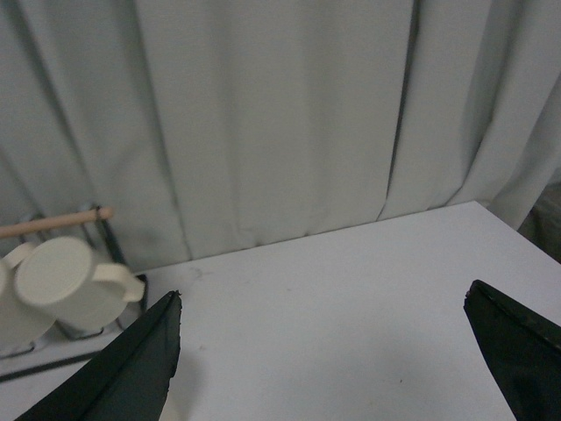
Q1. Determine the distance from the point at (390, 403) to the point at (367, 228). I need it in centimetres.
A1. Roughly 32.5 centimetres in a straight line.

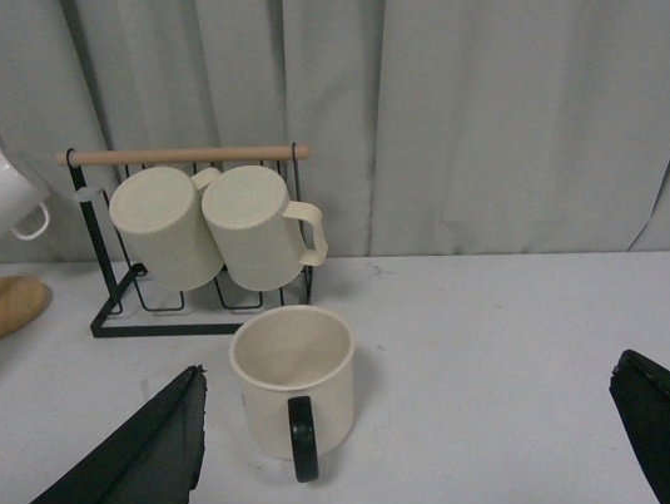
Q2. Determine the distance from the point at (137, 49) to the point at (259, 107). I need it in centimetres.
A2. Roughly 12.2 centimetres in a straight line.

